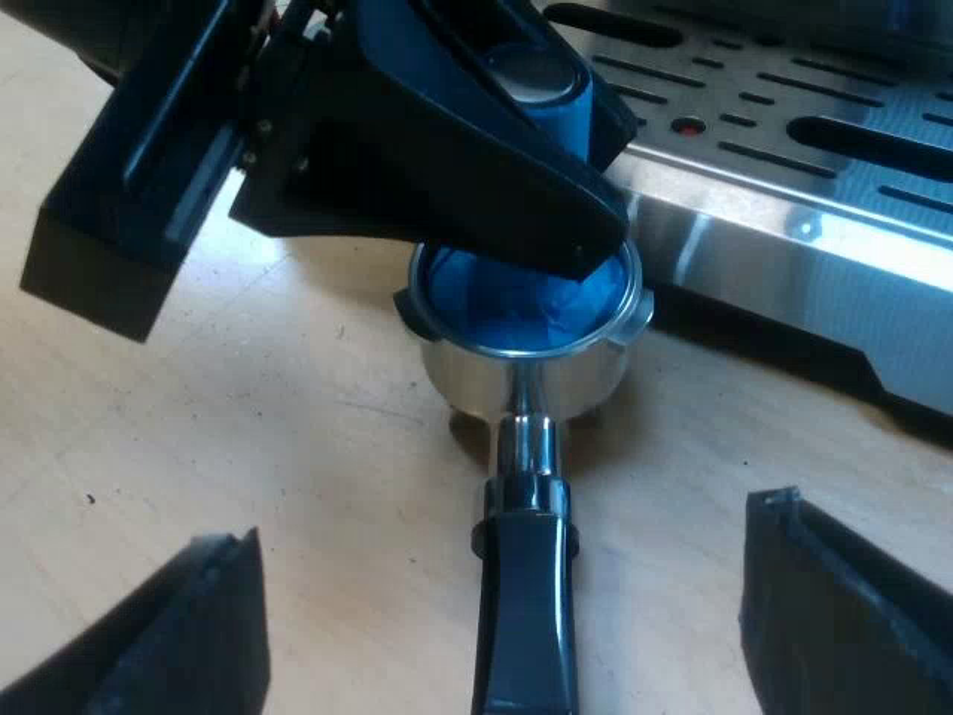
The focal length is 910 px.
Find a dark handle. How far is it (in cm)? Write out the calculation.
Location: (527, 550)
Endpoints: (480, 612), (572, 612)
Size in pixels = 572 - 480 = 92 px
Actual size ~ 2.1 cm
Distance from the camera = focal length * actual size / size in pixels = 910 * 2.1 / 92 = 20.8 cm
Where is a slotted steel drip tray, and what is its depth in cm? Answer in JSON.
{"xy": [785, 172], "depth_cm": 26.9}
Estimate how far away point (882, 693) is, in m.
0.081
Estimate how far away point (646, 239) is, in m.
0.280
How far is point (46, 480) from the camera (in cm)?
27.0
